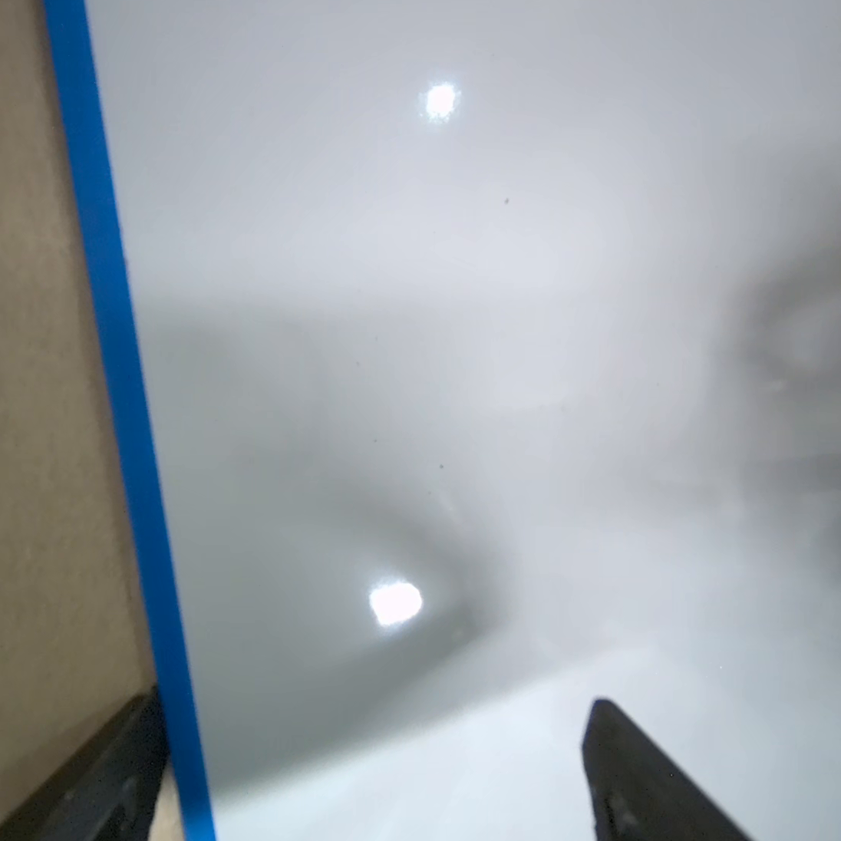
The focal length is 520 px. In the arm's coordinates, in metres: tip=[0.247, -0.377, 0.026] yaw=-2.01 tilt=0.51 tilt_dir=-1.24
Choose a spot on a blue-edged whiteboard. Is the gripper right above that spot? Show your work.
Blue-edged whiteboard: at (496, 245)
Where the gripper would land: (355, 685)
Offset right in the image ≈ 0.028 m
Offset up in the image ≈ 0.084 m
Image right, in the arm's axes = (cos(yaw), sin(yaw)) = (cos(-2.01), sin(-2.01)) = (-0.425, -0.905)
Image up, in the arm's axes = (-sin(yaw), cos(yaw)) = (0.905, -0.425)
Move = offset right × image right + offset up × image up = 0.028 × (-0.425, -0.905) + 0.084 × (0.905, -0.425) = (0.064, -0.061) m
New position = tip + move = (0.247, -0.377) + (0.064, -0.061) = (0.311, -0.438) m
Distance to move = √(0.064² + (-0.061)²) = 0.088 m
Lined up (within 0.02 m)? 0.088 ≥ 0.02, so no
